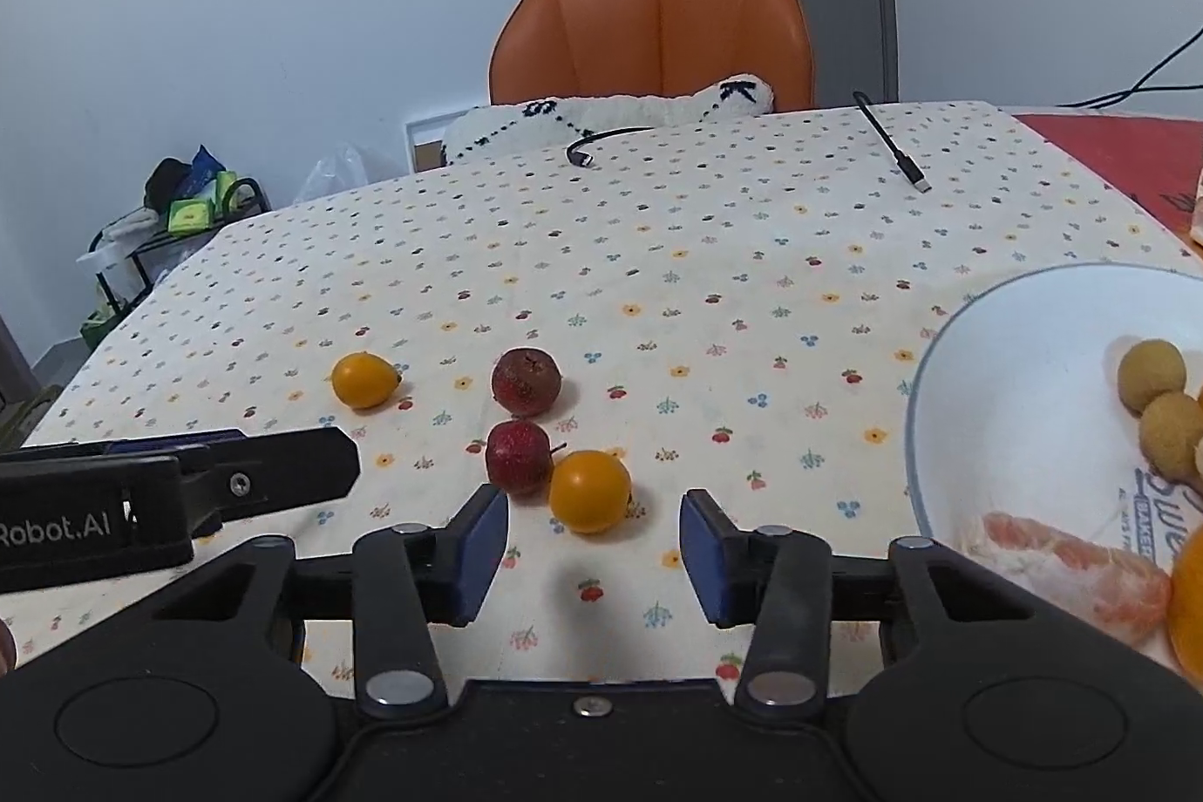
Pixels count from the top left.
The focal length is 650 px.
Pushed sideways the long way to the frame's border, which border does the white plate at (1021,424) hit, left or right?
left
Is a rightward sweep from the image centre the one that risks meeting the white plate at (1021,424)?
yes
